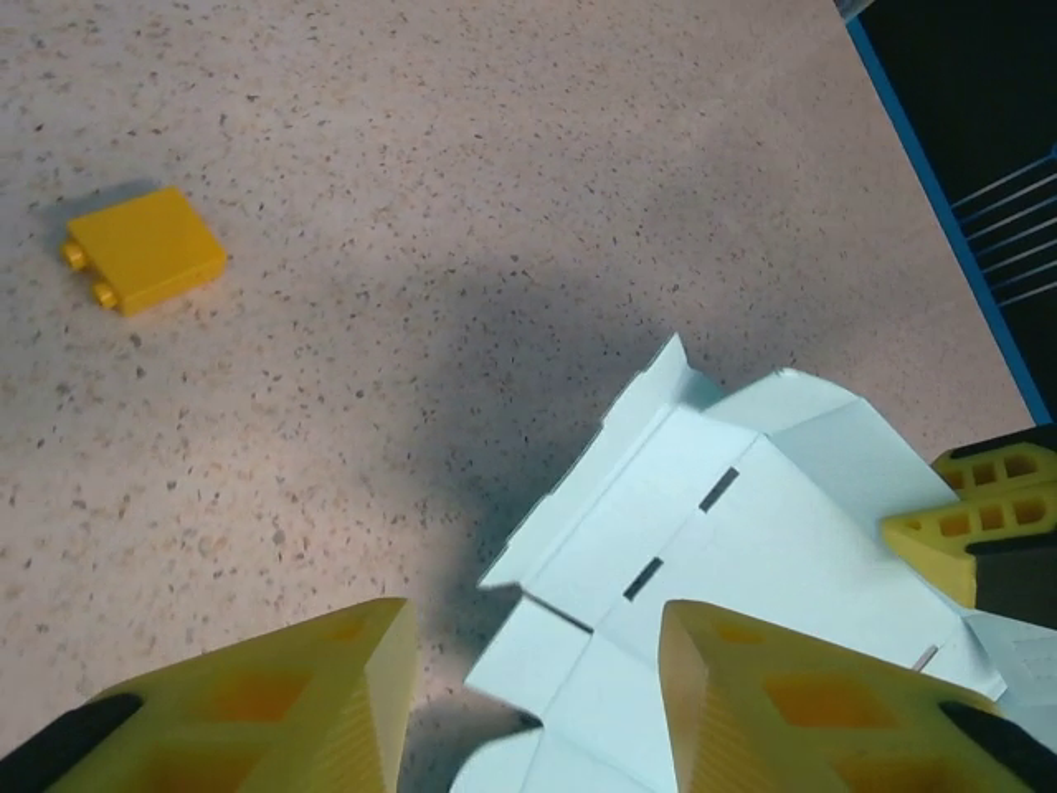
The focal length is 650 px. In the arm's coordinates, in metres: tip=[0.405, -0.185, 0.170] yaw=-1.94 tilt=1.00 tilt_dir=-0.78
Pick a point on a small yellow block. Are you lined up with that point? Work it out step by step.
Small yellow block: pixel (149, 248)
Going straight down, the gripper lands at: (294, 649)
Gap right in the image ≈ -0.071 m
Gap up in the image ≈ 0.126 m
Image right, in the arm's axes = (cos(yaw), sin(yaw)) = (cos(-1.94), sin(-1.94)) = (-0.361, -0.933)
Image up, in the arm's axes = (-sin(yaw), cos(yaw)) = (0.933, -0.361)
Move = gap right × image right + gap up × image up = -0.071 × (-0.361, -0.933) + 0.126 × (0.933, -0.361) = (0.143, 0.021) m
Target = tip + move = (0.405, -0.185) + (0.143, 0.021) = (0.548, -0.164) m
Length of the move = √(0.143² + 0.021²) = 0.145 m
Lined up (within 0.02 m)? 0.145 ≥ 0.02, so no
